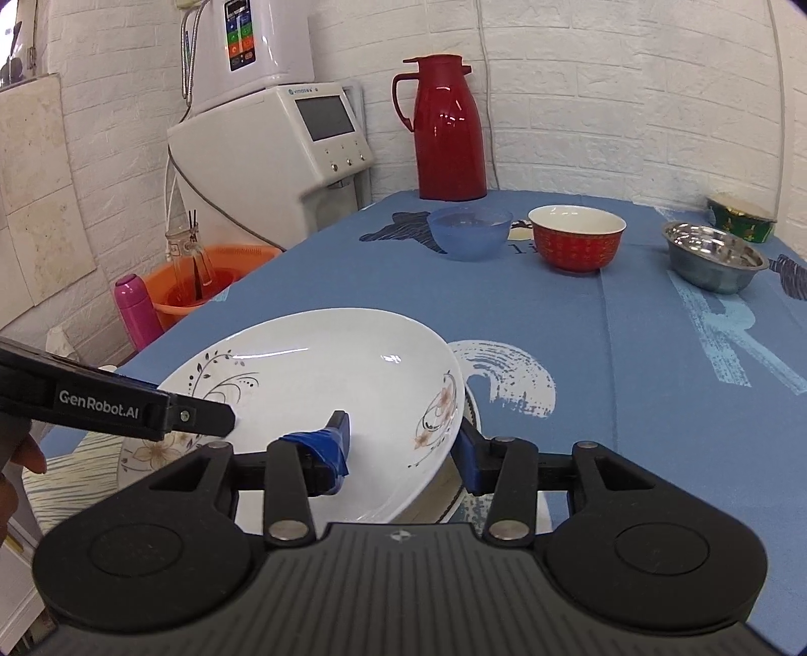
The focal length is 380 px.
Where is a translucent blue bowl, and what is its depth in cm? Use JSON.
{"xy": [469, 233], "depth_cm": 38.6}
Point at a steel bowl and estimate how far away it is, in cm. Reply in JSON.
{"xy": [721, 267], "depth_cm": 26.8}
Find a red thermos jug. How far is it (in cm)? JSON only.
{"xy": [447, 128], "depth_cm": 62.4}
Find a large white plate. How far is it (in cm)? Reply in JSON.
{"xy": [377, 365], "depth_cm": 17.1}
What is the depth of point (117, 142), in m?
0.65
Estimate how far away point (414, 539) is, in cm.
5.6
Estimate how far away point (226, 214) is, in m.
0.77
